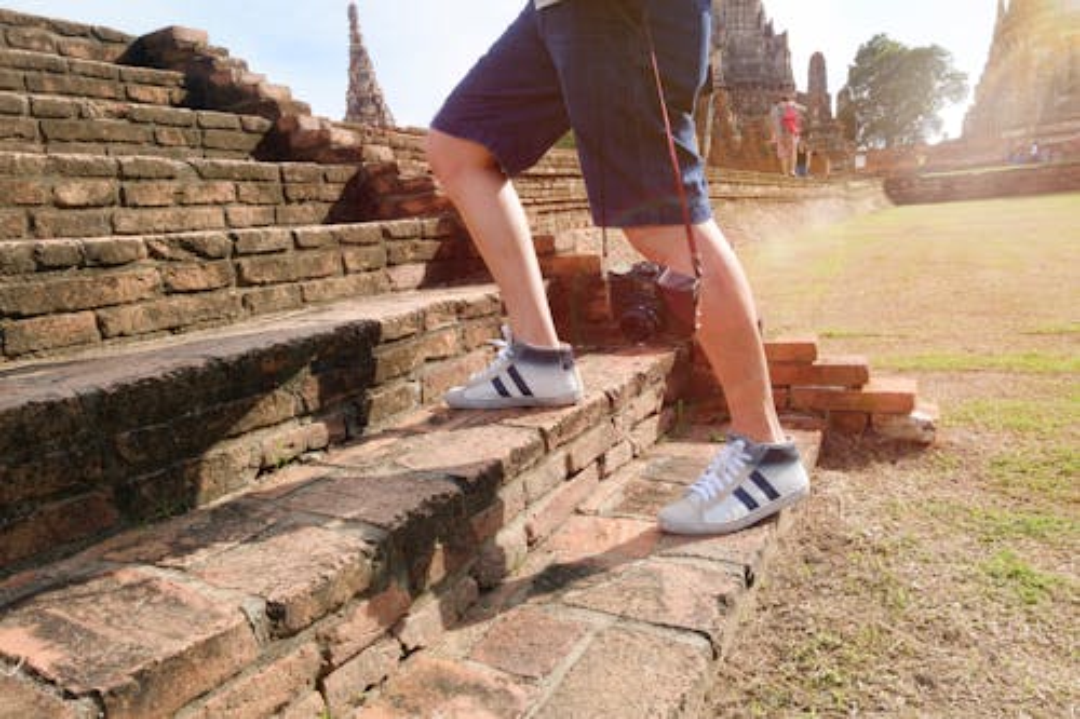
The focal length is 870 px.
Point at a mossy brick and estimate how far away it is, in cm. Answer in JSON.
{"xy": [169, 314], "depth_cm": 192.7}
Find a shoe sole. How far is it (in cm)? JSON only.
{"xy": [739, 521], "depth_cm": 149.0}
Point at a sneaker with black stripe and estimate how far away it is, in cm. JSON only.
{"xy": [739, 489], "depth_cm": 150.0}
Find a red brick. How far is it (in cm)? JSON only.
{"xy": [294, 573], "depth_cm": 112.7}
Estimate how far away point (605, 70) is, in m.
1.40
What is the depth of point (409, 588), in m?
1.26
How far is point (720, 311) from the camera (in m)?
1.44
